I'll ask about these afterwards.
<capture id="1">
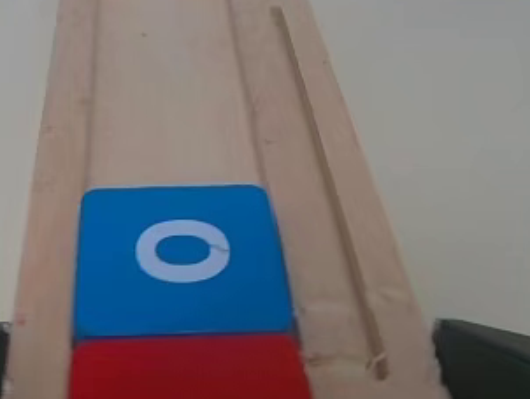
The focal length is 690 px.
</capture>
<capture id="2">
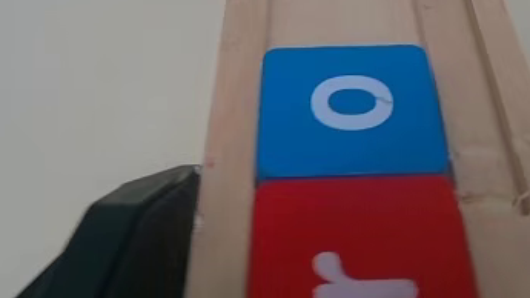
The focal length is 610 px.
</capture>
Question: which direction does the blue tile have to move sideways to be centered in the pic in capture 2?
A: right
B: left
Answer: B

